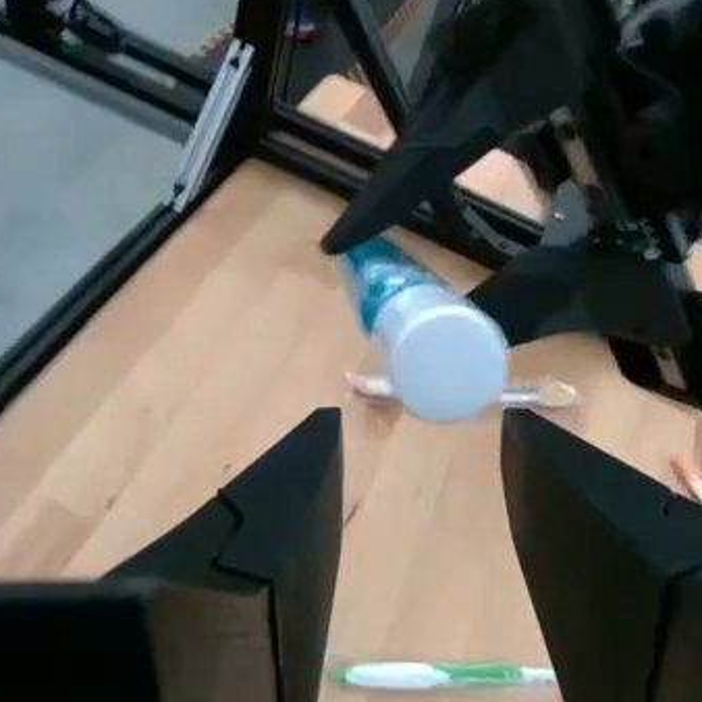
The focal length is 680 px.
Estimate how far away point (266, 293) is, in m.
0.55
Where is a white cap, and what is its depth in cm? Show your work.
Position in the image: (445, 341)
Endpoints: (388, 375), (505, 345)
Span in pixels = √((505 − 388)² + (375 − 345)²) = 121 px
True span ≈ 2.2 cm
Distance from the camera = focal length × true span / span in pixels = 680 × 2.2 / 121 = 12.4 cm
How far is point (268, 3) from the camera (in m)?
0.54
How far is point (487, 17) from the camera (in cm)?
17.2
